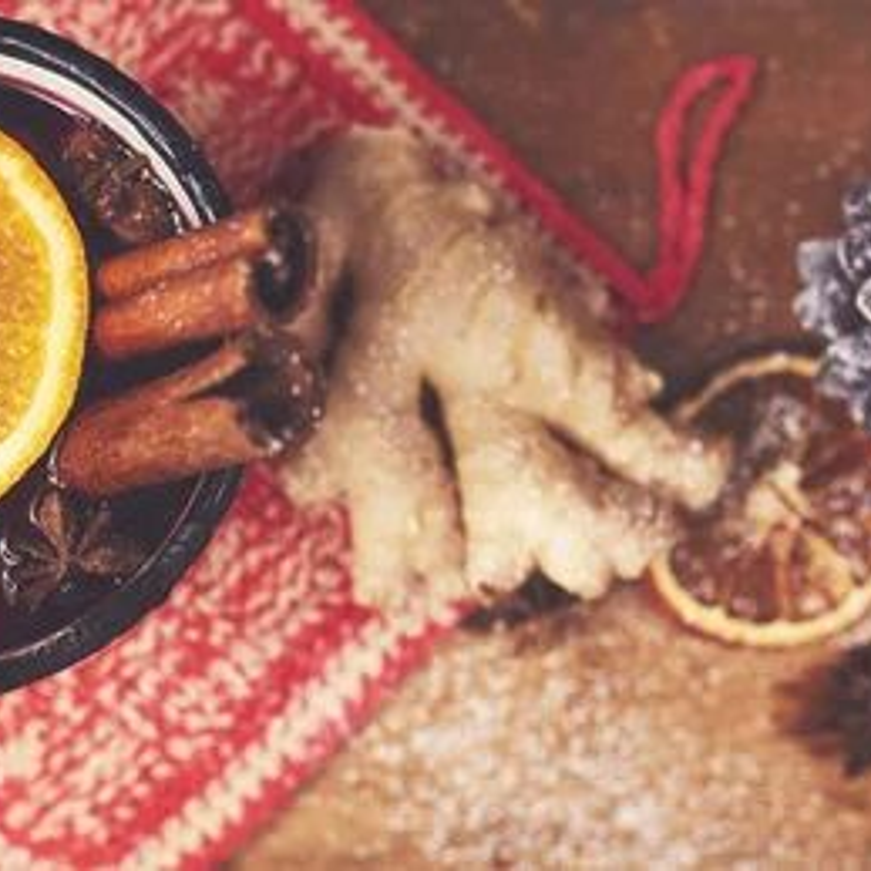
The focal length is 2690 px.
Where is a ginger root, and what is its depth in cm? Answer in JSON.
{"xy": [485, 391], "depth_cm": 44.3}
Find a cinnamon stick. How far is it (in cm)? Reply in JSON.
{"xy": [196, 418], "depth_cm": 37.6}
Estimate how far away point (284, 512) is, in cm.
46.9
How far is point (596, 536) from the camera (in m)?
0.439
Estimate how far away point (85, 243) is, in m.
0.409
